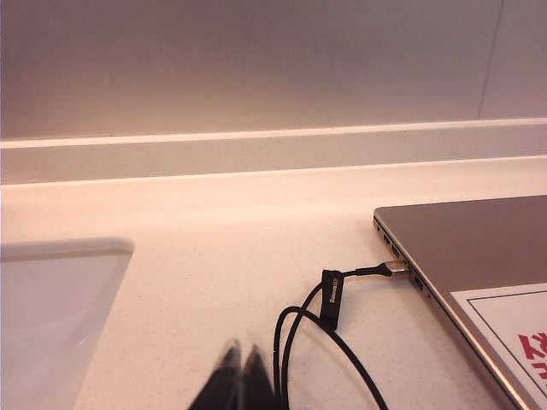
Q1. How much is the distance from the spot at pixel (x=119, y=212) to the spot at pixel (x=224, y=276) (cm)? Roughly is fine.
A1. Estimated: 17 centimeters.

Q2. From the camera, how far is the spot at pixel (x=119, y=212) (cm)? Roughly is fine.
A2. About 42 centimeters from the camera.

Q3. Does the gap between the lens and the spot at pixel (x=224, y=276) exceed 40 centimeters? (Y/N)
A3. N.

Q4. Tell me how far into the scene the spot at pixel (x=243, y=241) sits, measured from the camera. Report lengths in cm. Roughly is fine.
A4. I'd say 36 centimeters.

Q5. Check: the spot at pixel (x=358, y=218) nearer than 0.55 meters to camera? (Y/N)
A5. Y.

